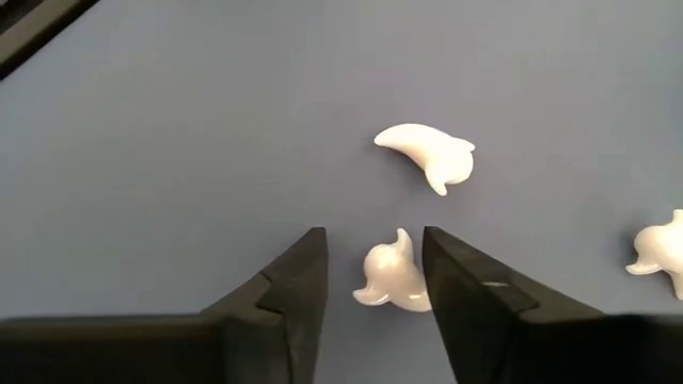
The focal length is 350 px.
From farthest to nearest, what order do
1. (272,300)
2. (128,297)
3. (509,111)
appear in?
(509,111) > (128,297) > (272,300)

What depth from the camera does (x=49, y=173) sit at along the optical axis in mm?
93

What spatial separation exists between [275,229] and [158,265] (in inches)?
1.30

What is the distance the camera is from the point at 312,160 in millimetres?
106

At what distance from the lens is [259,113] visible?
0.105 m

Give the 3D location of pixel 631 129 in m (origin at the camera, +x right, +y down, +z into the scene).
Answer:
(0.108, -0.023, 0.128)

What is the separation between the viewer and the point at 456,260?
0.082 metres

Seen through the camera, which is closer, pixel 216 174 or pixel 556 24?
pixel 216 174

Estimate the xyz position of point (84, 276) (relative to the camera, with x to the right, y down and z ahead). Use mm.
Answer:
(-68, 22, 91)

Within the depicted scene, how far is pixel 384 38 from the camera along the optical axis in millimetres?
114

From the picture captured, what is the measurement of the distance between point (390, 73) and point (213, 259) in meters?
0.079

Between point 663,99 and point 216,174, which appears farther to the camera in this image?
point 663,99

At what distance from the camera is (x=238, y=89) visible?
104 millimetres

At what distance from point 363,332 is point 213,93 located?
8.3 cm

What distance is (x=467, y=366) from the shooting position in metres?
0.079

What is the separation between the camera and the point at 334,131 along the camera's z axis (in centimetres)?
10.8

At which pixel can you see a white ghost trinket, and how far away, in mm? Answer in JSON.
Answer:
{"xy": [392, 280], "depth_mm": 98}

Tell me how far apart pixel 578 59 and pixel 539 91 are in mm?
22
